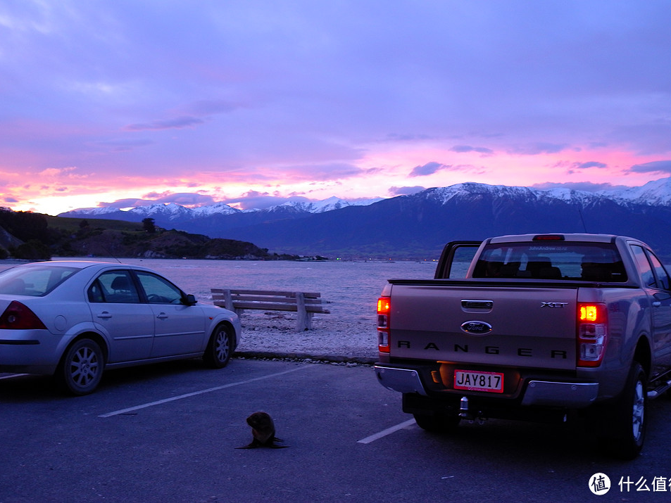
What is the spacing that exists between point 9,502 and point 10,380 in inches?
183

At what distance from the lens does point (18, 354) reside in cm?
666

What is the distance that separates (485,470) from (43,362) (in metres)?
4.58

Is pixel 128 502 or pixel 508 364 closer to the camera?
pixel 128 502

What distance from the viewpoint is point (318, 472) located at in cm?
483

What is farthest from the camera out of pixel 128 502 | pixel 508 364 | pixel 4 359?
pixel 4 359

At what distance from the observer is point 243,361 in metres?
10.4

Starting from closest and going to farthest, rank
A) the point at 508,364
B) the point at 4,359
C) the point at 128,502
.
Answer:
the point at 128,502 < the point at 508,364 < the point at 4,359

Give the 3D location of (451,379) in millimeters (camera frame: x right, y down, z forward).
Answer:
(912, 1006, 5186)

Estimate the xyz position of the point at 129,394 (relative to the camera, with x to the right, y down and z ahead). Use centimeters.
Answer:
(-235, 164, 752)

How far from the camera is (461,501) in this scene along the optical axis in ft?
14.0

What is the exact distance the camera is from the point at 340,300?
117 feet

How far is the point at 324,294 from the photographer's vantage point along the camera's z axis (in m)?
43.1

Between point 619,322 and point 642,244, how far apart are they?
2460 mm

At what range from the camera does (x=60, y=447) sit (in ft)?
17.6

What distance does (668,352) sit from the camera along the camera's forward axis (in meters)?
6.57

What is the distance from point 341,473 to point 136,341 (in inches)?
158

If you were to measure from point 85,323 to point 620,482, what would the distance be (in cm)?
548

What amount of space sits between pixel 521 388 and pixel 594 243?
7.26 feet

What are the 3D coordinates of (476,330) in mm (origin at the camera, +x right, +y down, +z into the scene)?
(1080, 611, 5071)

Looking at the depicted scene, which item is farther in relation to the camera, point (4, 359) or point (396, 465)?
point (4, 359)

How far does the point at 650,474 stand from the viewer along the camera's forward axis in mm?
4917

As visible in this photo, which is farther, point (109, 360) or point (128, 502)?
point (109, 360)
